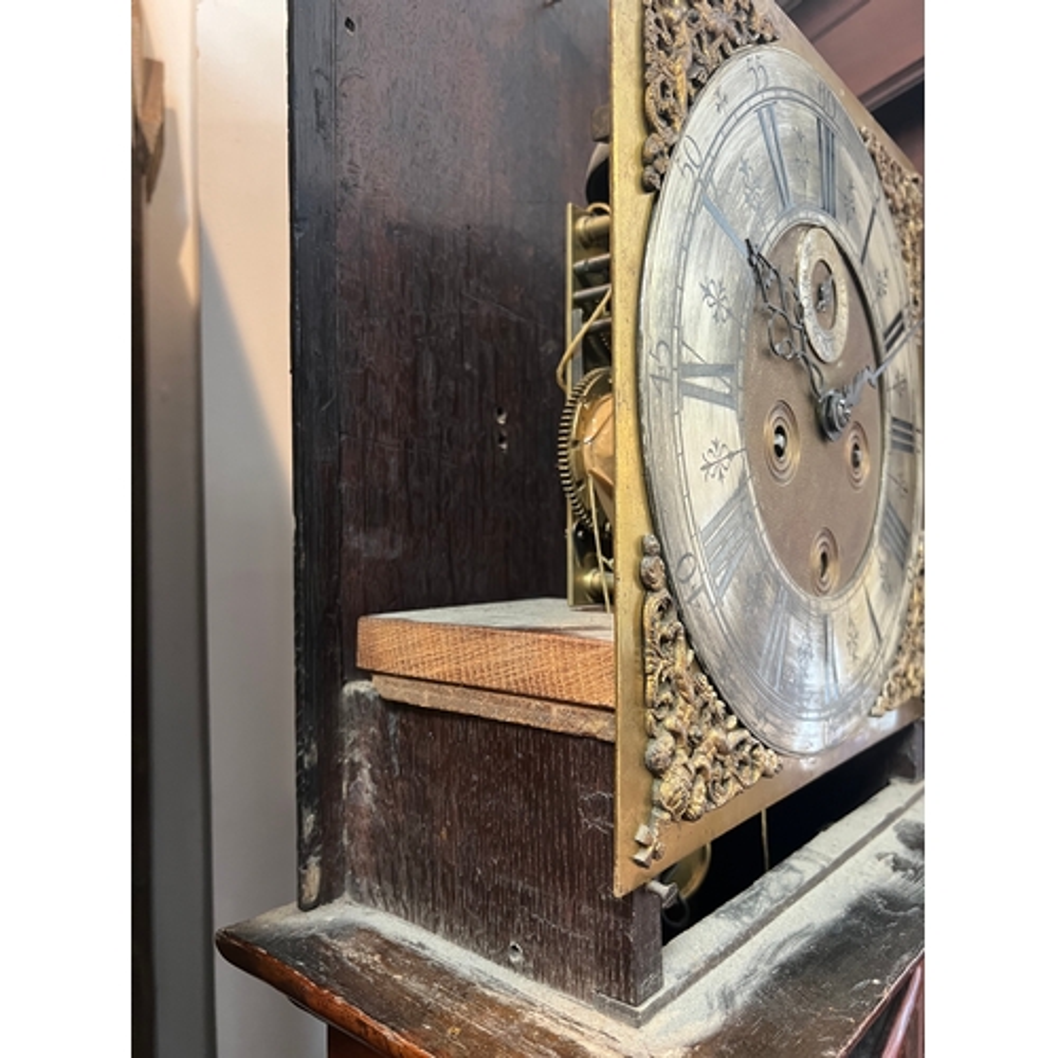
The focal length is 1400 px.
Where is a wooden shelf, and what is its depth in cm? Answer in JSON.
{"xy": [498, 663], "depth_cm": 51.3}
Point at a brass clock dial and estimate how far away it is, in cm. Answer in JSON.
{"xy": [779, 400], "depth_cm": 56.7}
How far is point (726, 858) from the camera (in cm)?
69.8
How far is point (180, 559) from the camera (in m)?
0.691
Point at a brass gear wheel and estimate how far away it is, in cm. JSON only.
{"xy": [576, 441], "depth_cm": 54.8}
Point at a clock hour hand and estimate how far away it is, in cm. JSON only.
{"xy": [783, 316], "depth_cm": 56.9}
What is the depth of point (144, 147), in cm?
67.5
